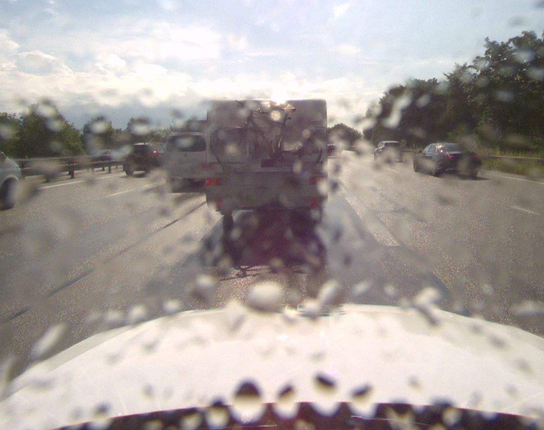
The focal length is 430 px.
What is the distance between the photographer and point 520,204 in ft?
33.0

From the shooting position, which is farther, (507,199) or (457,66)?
(457,66)

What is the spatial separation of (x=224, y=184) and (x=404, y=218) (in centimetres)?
365

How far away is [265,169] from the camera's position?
708 centimetres

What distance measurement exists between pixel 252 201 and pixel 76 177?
61.1ft

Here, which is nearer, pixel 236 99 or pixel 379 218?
pixel 236 99

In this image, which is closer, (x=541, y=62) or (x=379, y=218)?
(x=379, y=218)

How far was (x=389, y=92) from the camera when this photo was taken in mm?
66337

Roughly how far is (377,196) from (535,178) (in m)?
9.36

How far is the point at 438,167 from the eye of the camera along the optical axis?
1817 centimetres

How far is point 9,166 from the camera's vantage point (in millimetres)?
11079

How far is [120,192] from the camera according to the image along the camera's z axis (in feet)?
47.4

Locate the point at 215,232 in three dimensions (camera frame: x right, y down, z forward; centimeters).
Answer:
(-95, 26, 777)

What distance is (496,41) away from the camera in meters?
28.7

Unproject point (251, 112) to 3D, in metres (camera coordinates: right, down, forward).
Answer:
(-0.35, -1.74, 7.28)

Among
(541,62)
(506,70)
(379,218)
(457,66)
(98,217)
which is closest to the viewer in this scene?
(379,218)

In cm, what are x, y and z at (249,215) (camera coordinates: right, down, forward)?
(-37, -1, 766)

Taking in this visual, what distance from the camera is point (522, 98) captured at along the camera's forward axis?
26169mm

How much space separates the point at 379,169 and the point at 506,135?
37.1ft

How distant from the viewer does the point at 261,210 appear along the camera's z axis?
312 inches

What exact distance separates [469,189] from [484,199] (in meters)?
2.28

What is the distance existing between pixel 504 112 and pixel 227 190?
2776 cm

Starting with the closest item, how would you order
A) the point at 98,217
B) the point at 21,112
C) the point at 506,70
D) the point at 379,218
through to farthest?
the point at 379,218 → the point at 98,217 → the point at 506,70 → the point at 21,112
